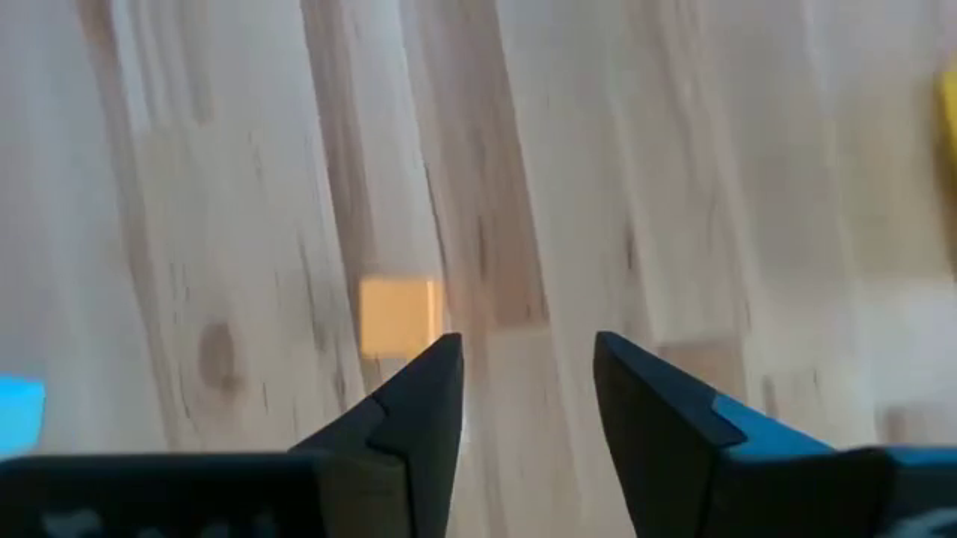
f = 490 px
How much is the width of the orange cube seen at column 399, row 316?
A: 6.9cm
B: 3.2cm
B: 3.2cm
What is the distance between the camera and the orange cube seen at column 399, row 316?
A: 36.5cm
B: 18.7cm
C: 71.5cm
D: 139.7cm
B: 18.7cm
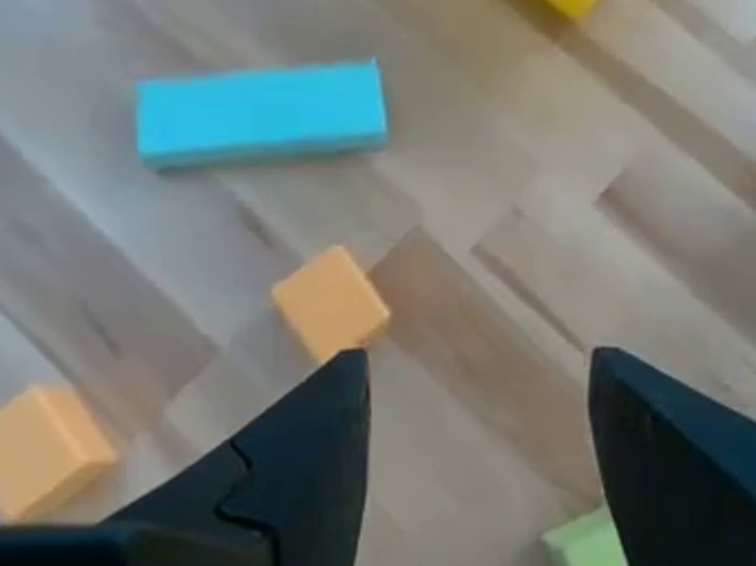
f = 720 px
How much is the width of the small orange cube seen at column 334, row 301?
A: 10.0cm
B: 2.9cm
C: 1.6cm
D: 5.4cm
B: 2.9cm
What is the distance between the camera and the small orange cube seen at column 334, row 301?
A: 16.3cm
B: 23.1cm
B: 23.1cm
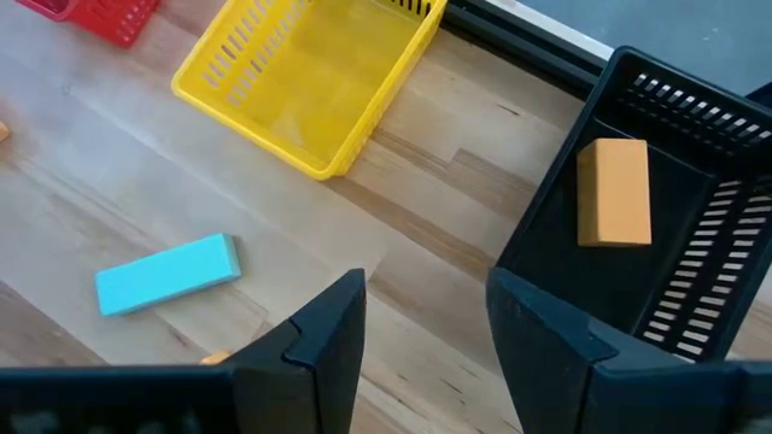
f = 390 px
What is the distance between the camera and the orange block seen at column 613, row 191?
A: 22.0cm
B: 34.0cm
A: 22.0cm
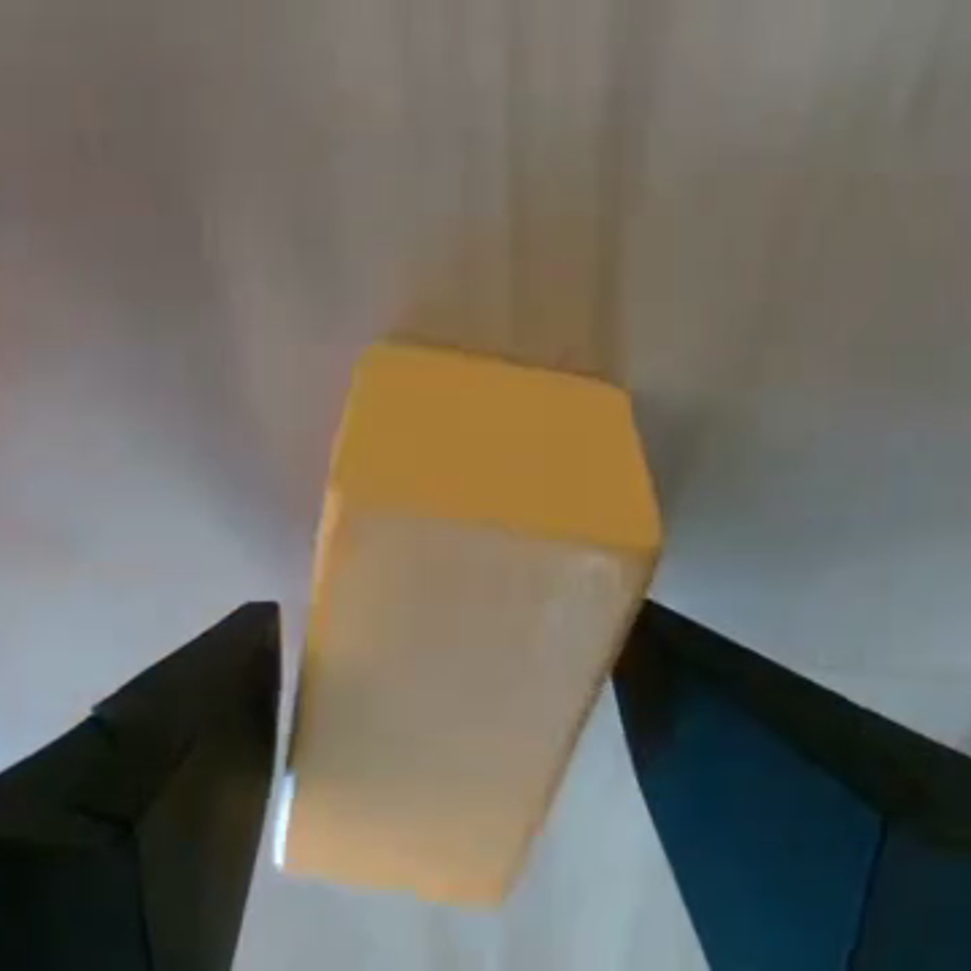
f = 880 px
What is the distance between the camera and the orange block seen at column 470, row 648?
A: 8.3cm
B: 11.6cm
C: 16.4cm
A: 8.3cm
